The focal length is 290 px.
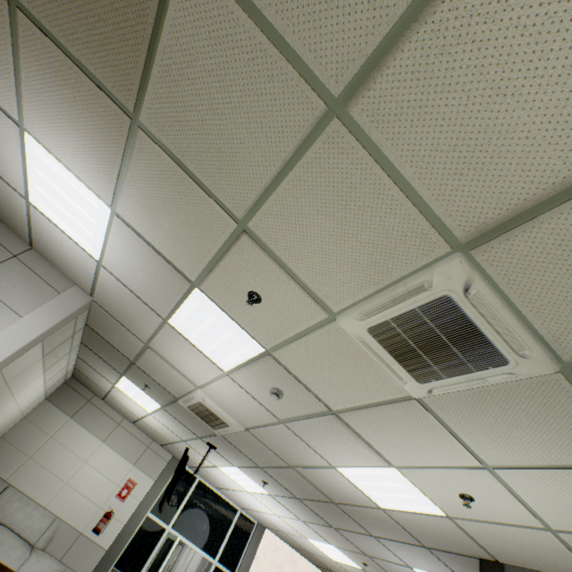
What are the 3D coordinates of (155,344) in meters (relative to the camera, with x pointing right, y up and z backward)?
(-1.84, -0.83, -4.04)

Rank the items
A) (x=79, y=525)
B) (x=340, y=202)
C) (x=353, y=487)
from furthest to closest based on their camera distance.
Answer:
(x=79, y=525) > (x=353, y=487) > (x=340, y=202)

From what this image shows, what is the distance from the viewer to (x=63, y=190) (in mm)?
2805

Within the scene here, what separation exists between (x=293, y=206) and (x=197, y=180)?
0.77m

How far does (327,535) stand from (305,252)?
23.2 feet

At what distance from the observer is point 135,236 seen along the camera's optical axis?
2.75 metres

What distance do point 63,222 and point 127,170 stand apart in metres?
1.50

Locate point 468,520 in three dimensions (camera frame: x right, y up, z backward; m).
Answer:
(2.09, -2.68, -3.26)

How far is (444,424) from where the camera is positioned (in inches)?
98.1

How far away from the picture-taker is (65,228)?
3.21 meters

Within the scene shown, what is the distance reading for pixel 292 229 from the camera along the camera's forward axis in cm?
195

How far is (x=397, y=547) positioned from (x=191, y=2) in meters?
7.07

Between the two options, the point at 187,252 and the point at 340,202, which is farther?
the point at 187,252

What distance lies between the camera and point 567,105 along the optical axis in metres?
1.09

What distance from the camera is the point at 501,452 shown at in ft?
7.79

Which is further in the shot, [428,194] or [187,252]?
[187,252]

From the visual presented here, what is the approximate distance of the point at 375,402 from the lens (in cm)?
272

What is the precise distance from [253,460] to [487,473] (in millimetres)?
3927

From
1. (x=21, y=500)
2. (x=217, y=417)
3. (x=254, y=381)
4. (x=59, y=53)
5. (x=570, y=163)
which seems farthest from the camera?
(x=21, y=500)

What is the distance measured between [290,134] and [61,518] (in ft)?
30.0

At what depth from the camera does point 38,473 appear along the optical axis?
6.45 meters

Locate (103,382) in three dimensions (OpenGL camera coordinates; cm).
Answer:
(-417, -219, -652)

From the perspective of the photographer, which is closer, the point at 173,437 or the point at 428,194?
the point at 428,194
